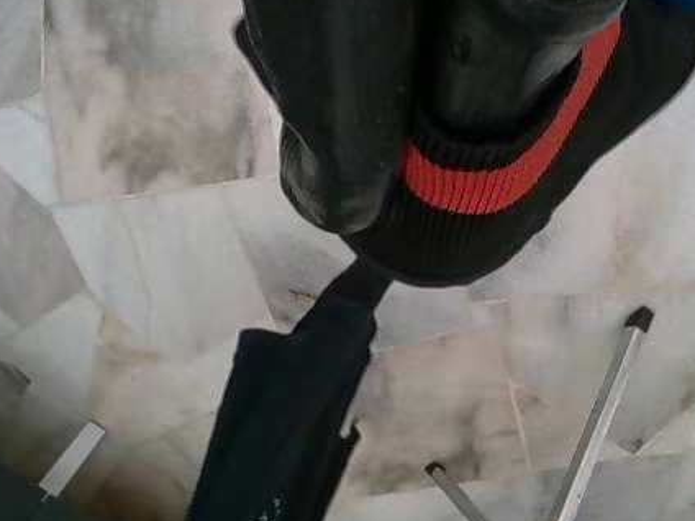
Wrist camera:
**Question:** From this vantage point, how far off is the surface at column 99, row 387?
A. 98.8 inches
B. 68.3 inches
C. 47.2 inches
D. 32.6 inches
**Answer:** C

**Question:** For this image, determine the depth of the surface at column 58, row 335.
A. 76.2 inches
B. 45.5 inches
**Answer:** B

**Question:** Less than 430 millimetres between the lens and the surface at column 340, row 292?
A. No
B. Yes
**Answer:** A

